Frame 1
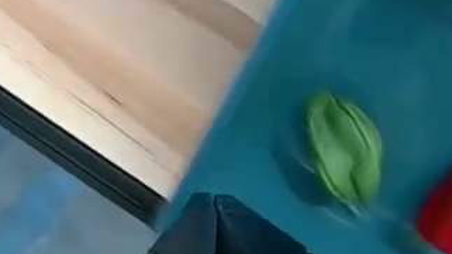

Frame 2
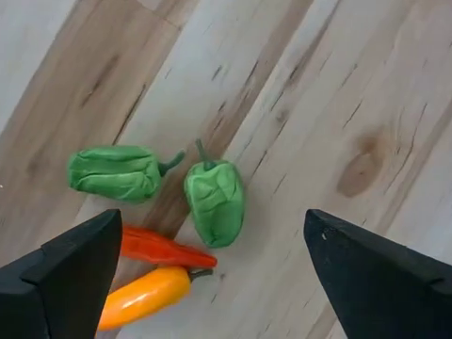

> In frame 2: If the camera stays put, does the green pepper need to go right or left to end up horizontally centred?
right
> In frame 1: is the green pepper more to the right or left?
right
